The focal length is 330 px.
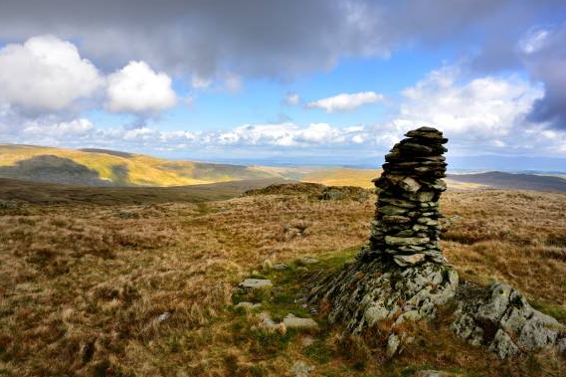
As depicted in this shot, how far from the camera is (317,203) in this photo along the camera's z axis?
6321 centimetres

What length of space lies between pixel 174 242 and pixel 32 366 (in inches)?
800

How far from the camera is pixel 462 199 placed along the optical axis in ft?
209

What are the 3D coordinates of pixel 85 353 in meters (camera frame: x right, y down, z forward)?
(-7.92, 6.62, 13.29)

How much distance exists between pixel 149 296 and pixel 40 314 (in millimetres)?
5065

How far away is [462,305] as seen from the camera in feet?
42.3

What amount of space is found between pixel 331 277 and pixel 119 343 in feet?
33.7

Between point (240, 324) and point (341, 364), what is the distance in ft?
16.4

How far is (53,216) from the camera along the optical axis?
37.0 meters

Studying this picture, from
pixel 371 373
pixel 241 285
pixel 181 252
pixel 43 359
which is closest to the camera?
pixel 371 373

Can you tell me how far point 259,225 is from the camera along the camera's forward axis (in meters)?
41.1

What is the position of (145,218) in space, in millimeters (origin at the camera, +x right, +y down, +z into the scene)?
(-21753, 4769, 52703)

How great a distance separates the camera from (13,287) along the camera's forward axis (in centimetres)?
1934

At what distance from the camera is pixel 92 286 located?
2045 cm

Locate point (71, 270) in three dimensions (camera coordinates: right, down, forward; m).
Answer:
(-14.73, 5.69, 23.09)

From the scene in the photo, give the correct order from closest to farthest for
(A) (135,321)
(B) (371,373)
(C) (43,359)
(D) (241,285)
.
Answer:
(B) (371,373), (C) (43,359), (A) (135,321), (D) (241,285)

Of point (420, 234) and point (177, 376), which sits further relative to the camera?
point (420, 234)

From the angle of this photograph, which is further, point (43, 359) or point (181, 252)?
point (181, 252)

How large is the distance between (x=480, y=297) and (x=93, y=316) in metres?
17.6

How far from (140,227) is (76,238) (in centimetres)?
1048

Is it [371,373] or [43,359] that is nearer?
[371,373]

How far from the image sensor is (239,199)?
262ft

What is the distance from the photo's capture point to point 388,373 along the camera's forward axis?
10744 millimetres
